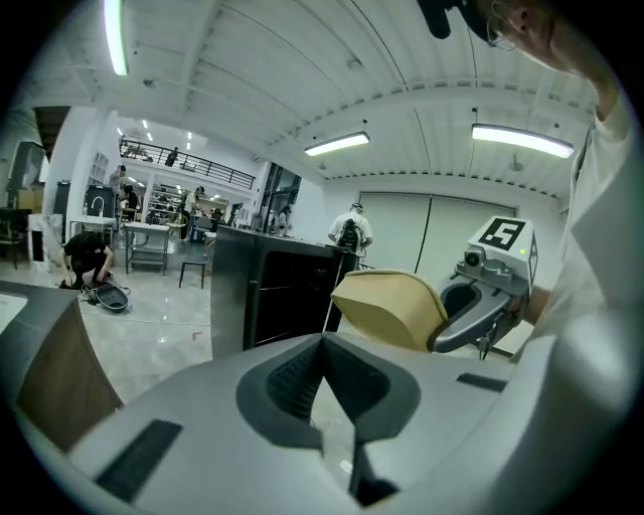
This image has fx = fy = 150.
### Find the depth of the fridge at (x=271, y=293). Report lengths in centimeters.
52.1 centimeters

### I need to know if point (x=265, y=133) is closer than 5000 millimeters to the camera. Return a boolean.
true

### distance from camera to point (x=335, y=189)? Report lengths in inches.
155.2 inches

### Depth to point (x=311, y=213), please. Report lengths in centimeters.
443.3 centimeters

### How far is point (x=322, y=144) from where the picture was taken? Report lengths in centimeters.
203.4 centimeters

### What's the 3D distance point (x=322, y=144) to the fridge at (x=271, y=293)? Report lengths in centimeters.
242.0 centimeters

